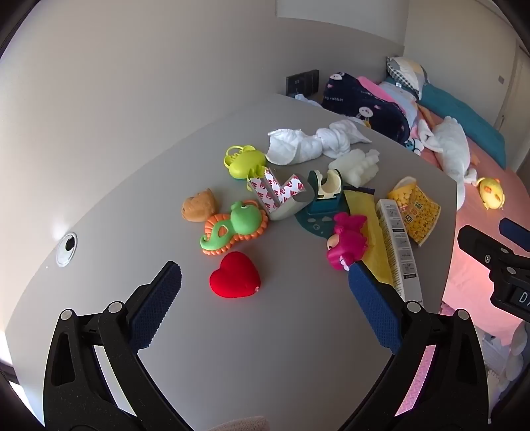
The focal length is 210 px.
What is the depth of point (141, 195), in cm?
27.4
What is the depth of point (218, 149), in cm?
33.1
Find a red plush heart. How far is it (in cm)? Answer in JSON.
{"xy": [236, 278], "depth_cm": 18.2}
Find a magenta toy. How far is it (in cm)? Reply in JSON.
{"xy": [346, 244], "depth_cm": 18.3}
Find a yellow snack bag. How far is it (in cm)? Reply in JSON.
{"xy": [420, 213], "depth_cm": 22.8}
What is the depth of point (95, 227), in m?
0.239
